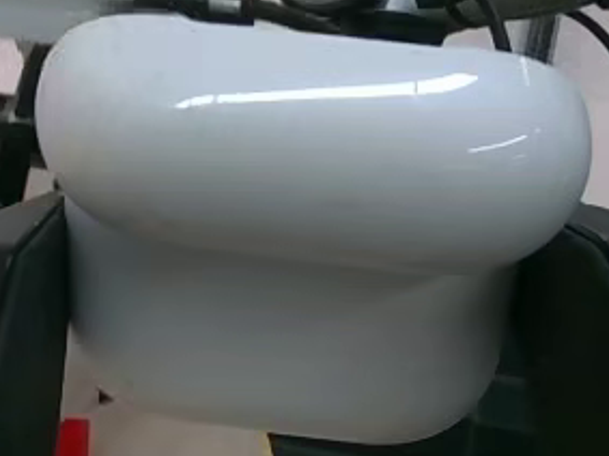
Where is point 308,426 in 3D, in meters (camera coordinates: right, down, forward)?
(0.000, 0.023, 0.101)

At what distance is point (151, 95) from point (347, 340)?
0.119ft

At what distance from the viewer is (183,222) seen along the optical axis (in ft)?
0.267

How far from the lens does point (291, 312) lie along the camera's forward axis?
94mm

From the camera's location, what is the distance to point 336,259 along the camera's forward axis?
3.37 inches

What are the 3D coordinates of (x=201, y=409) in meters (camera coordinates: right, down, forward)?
(-0.012, 0.021, 0.099)

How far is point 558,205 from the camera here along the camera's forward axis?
8.2 cm

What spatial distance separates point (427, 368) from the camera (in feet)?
0.316

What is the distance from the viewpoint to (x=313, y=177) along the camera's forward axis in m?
0.078

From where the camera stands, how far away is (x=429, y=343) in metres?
0.095

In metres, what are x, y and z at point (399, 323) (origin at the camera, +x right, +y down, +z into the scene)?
(0.010, 0.010, 0.094)

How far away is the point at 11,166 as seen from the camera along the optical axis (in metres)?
0.282

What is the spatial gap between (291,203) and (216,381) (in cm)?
2.8

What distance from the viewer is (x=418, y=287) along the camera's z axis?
0.092 m

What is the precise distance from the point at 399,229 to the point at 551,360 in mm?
22

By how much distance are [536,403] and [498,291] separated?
1.2 cm
